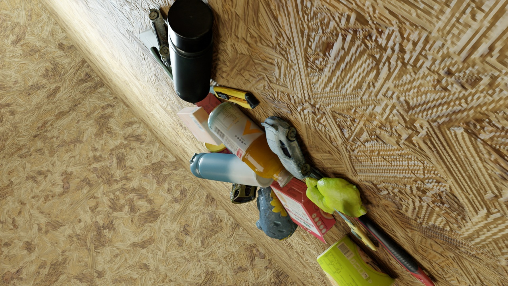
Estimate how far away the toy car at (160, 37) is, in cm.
65.0
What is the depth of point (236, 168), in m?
0.76
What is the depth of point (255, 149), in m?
0.64
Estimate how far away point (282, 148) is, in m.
0.56
